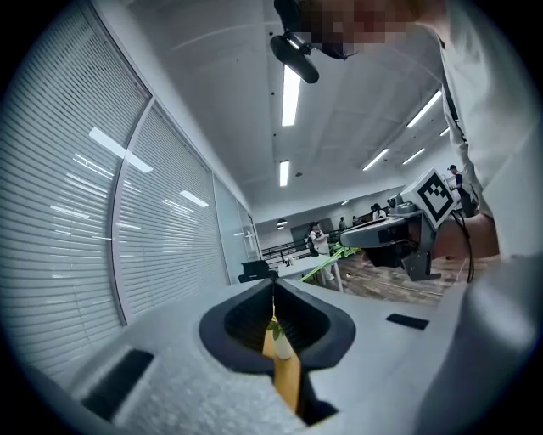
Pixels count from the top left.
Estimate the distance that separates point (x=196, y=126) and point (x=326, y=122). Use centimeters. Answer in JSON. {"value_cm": 291.8}
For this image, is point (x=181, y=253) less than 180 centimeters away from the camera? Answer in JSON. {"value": true}
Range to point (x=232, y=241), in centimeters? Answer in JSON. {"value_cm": 178.0}
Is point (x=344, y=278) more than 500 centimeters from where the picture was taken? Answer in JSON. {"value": false}
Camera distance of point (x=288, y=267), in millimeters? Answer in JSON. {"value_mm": 2416}
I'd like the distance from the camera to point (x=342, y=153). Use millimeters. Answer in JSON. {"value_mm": 3836}
